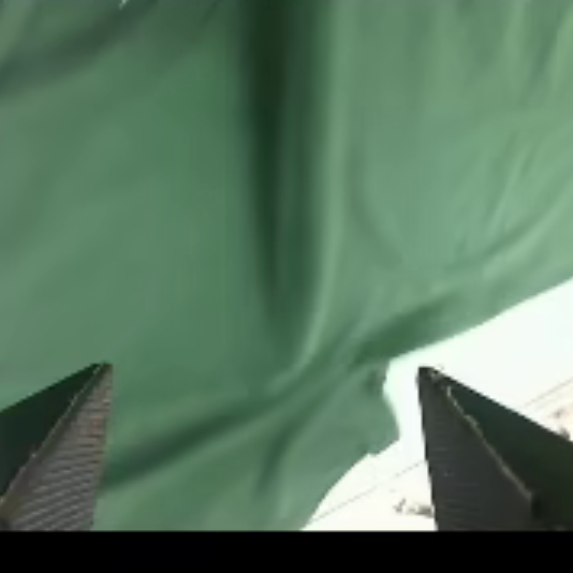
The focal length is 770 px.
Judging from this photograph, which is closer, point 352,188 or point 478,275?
point 352,188

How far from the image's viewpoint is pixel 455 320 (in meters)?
0.49

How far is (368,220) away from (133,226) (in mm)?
134

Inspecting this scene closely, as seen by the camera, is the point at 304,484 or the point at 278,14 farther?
the point at 304,484

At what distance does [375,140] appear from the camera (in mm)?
355

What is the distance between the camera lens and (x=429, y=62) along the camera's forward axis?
1.157ft

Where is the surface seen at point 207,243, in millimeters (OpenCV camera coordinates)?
(-33, -18, 319)

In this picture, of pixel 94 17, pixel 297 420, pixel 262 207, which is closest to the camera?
pixel 94 17

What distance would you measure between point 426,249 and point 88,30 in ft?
0.79

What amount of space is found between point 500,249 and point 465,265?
33 mm

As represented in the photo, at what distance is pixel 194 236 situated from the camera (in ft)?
1.03

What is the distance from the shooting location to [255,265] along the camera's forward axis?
1.134 ft

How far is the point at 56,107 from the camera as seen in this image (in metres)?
0.25

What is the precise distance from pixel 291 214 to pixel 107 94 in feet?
0.36

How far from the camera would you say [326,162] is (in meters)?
0.34

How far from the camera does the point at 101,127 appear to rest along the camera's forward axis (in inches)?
10.30

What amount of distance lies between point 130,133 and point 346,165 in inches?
4.52

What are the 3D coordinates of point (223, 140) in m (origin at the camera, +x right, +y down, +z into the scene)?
(-0.024, -0.057, 0.298)

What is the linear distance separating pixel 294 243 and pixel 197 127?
8.6cm

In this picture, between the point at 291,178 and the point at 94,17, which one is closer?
the point at 94,17

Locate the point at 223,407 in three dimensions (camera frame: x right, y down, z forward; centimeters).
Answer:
(-3.1, 6.0, 38.3)

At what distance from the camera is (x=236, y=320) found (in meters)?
0.36

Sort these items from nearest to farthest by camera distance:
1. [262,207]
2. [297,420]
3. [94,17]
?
1. [94,17]
2. [262,207]
3. [297,420]
